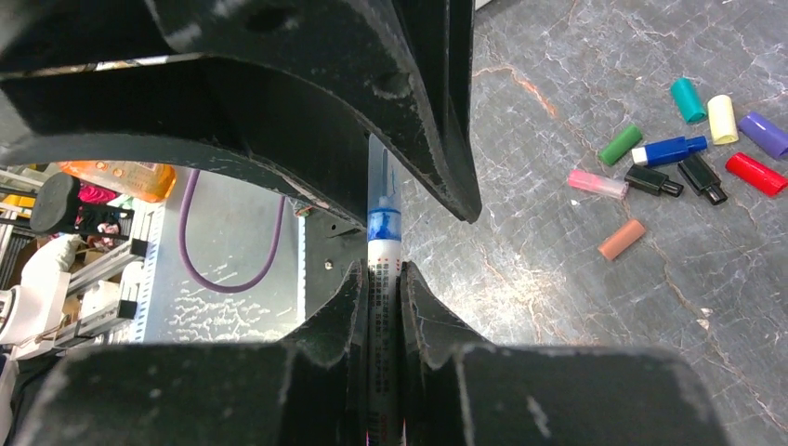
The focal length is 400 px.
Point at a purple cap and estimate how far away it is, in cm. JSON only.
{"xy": [756, 127], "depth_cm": 24.4}
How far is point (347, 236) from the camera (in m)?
0.424
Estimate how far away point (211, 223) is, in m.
0.595
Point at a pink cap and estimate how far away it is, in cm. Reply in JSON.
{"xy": [606, 186], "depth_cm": 28.3}
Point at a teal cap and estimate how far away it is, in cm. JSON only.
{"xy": [682, 90], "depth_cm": 27.3}
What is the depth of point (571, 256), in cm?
29.2
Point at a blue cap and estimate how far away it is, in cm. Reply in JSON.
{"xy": [696, 143], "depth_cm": 25.9}
